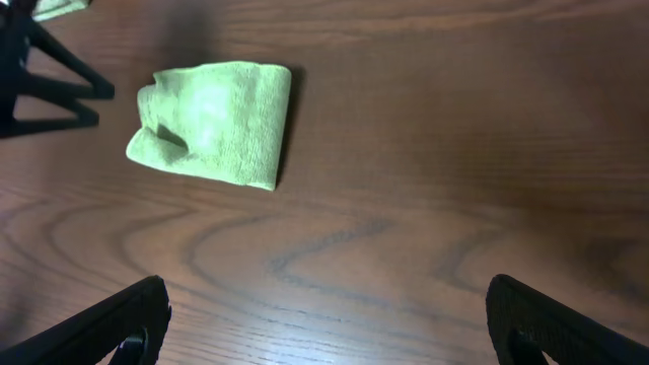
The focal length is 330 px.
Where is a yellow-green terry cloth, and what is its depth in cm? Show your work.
Position in the image: (213, 105)
Opposite edges: (199, 177), (219, 63)
Apparent size = √((219 - 199)² + (177 - 63)²) = 116 px
Physical size ≈ 10.7 cm
Distance = focal length · physical size / apparent size = 330 · 10.7 / 116 = 30.4 cm
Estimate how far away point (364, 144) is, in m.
0.290
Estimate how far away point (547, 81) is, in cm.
25.7
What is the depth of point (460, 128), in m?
0.268
